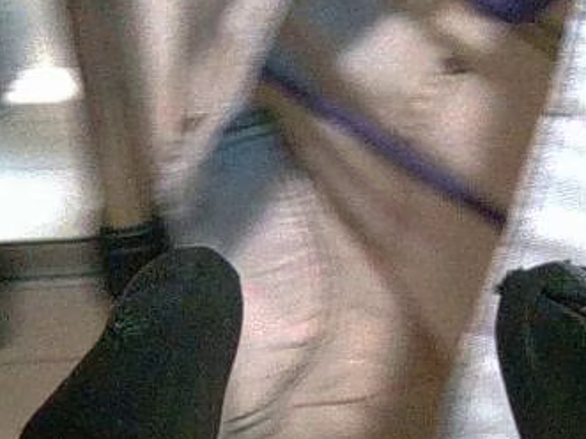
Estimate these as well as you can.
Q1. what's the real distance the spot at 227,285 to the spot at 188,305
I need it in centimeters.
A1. It's about 1.2 cm.

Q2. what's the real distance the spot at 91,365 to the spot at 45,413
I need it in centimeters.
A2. It's about 0.7 cm.

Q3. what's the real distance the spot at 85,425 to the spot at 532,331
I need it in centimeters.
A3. It's about 5.5 cm.

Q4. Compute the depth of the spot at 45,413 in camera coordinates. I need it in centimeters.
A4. The depth is 6.7 cm.

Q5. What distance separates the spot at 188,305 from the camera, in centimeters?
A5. Estimated at 8.5 cm.

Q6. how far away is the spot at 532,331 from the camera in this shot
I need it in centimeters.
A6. About 9.0 cm from the camera.

